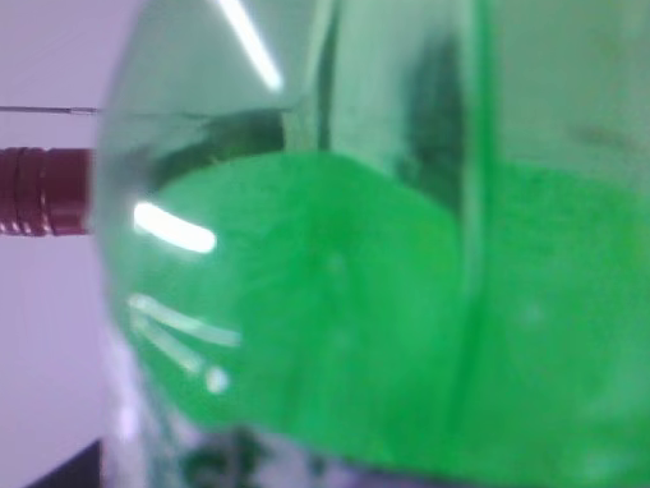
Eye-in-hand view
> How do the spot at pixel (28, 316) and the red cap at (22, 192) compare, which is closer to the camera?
the red cap at (22, 192)
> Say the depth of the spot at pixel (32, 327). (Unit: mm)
453 mm
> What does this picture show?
It is a blurry close-up of a clear, shiny container that looks green inside, with a dark red ridged object at the left against a pale purple background.
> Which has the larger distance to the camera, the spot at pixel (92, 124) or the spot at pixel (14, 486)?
the spot at pixel (14, 486)
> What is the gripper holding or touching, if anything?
Unclear; no gripper can be made out.
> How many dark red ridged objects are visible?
There is one dark red ridged object.
